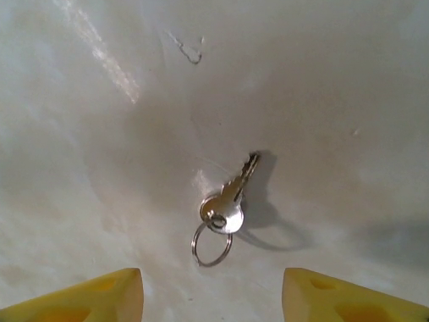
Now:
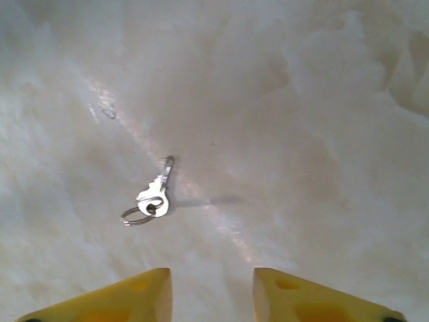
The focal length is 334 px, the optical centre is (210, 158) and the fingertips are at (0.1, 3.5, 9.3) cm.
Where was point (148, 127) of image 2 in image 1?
[253, 88]
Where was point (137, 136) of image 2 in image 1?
[231, 100]
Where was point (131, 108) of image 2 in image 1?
[234, 51]
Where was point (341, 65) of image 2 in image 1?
out of view
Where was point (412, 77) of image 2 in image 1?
out of view
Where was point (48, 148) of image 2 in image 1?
[59, 91]
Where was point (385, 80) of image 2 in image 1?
out of view
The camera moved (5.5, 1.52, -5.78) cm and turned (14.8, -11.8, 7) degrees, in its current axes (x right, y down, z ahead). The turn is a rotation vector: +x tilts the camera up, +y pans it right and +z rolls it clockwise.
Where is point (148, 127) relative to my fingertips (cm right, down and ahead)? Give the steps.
In image 1: (253, 88)
Lens distortion: small
Corrected for the turn = (253, 88) rotated by (-14.8, 11.8, -7) degrees = (320, 165)
Shift in x = 320 - 148 = 172 px
Pixels from centre = 320 - 210 = 110 px
Depth = (focal length × move right - pixels from centre × move ahead) / shift = (334 × 5.5 - 110 × (-5.78)) / 172 = (1837 - (-635.8)) / 172 = 2472.8 / 172 = 14.4 cm
Right of the camera = (x - centre x) × depth / focal length = (148 - 210) × 14.4 / 334 = -2.7 cm
Down from the camera = (y - centre y) × depth / focal length = (127 - 158) × 14.4 / 334 = -1.3 cm
Offset = (right, down, depth) - fingertips = (-2.7, -1.3, 14.4) - (0.1, 3.5, 9.3) = (-2.8, -4.8, 5.1) cm
Between the fingers? no
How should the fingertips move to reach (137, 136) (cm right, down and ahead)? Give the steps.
In image 1: (231, 100)
Lens distortion: small
Corrected for the turn = (231, 100) rotated by (-14.8, 11.8, -7) degrees = (299, 180)
Shift in x = 299 - 137 = 162 px
Pixels from centre = 299 - 210 = 89 px
Depth = (focal length × move right - pixels from centre × move ahead) / shift = (334 × 5.5 - 89 × (-5.78)) / 162 = (1837 - (-514.42)) / 162 = 2351.42 / 162 = 14.5 cm
Right of the camera = (x - centre x) × depth / focal length = (137 - 210) × 14.5 / 334 = -3.2 cm
Down from the camera = (y - centre y) × depth / focal length = (136 - 158) × 14.5 / 334 = -1.0 cm
Offset = (right, down, depth) - fingertips = (-3.2, -1.0, 14.5) - (0.1, 3.5, 9.3) = (-3.3, -4.5, 5.2) cm
Between the fingers? no
